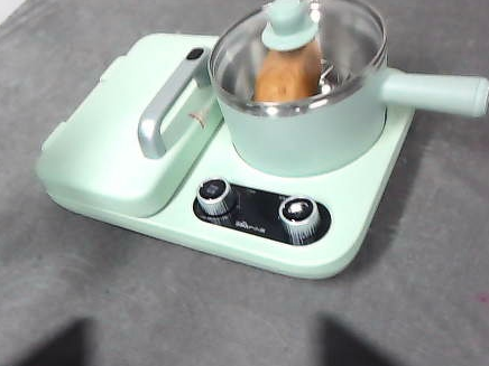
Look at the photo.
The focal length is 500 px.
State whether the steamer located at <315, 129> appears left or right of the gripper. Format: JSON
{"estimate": "right"}
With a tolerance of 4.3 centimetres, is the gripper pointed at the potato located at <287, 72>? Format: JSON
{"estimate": false}
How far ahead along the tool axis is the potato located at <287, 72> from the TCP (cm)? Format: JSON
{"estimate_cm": 36.3}
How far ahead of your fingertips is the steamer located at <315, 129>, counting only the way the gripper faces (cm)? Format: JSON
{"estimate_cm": 32.3}
